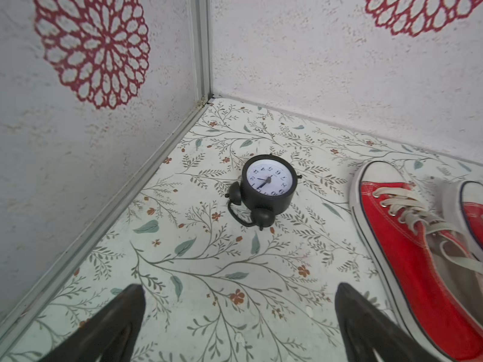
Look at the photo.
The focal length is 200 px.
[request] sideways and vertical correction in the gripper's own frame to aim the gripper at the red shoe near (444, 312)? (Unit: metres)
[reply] 0.194m right and 0.108m down.
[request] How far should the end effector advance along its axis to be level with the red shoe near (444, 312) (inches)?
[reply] ~2.3in.
